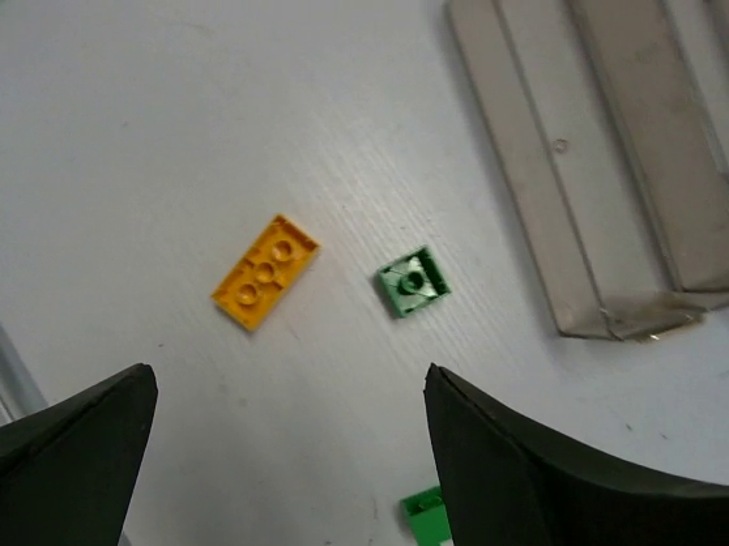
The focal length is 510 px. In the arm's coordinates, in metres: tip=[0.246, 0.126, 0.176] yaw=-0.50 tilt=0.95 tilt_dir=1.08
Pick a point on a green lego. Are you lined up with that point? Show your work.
Green lego: pixel (425, 512)
Where the gripper would land if it went straight down: (306, 364)
Gap right in the picture: about 0.066 m
Gap up in the picture: about -0.080 m
Picture right, in the arm's axes = (cos(yaw), sin(yaw)) = (cos(-0.50), sin(-0.50)) = (0.878, -0.479)
Picture up, in the arm's axes = (-sin(yaw), cos(yaw)) = (0.479, 0.878)
Move = gap right * picture right + gap up * picture up = 0.066 * (0.878, -0.479) + (-0.080) * (0.479, 0.878) = (0.020, -0.102) m
New position = tip + move = (0.246, 0.126) + (0.020, -0.102) = (0.266, 0.024) m
Length of the move = sqrt(0.020^2 + (-0.102)^2) = 0.104 m
Lined up (within 0.02 m)? 0.104 >= 0.02, so no
